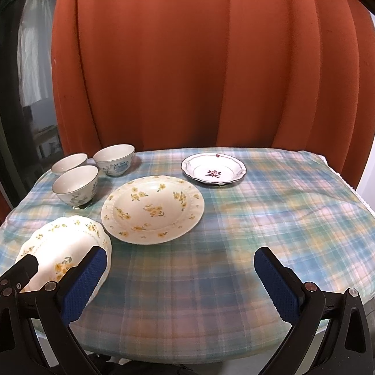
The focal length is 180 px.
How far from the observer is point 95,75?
42.8cm

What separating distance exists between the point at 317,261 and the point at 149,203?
1.208ft

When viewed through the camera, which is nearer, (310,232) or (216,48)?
(310,232)

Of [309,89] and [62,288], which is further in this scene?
[309,89]

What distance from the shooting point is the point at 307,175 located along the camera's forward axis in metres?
0.507

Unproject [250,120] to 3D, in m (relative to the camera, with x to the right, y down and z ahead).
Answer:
(0.224, -0.242, 0.577)

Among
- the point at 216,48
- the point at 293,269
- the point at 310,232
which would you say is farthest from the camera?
the point at 216,48

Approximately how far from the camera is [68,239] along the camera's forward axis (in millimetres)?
277

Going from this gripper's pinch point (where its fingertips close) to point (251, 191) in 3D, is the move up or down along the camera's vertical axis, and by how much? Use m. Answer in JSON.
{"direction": "up", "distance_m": 0.035}

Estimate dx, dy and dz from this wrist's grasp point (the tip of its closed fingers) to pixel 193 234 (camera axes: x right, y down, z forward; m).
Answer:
(0.016, 0.042, 0.190)

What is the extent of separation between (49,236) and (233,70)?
65.0cm

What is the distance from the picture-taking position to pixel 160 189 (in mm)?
406

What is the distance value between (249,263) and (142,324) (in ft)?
0.619

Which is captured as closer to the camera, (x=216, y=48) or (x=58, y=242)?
(x=58, y=242)

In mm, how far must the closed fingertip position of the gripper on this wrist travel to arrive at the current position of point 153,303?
147

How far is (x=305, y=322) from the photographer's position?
0.040 m

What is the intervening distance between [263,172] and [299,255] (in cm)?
30.2

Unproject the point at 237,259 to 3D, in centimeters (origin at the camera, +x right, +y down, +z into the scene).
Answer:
(8.3, 11.9, 26.9)

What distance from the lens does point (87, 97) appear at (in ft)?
1.532

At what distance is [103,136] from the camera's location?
22.50 inches

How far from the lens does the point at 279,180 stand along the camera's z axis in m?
0.473

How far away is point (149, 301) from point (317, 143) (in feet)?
2.642

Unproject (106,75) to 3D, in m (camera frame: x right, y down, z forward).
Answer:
(-0.248, -0.357, 0.439)

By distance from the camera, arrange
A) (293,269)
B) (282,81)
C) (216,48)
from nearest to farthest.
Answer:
(293,269)
(216,48)
(282,81)

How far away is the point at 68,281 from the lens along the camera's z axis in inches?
2.39

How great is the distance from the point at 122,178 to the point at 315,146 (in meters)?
0.763

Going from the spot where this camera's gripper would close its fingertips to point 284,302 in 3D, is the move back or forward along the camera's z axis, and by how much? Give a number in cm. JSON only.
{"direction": "back", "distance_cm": 6.5}
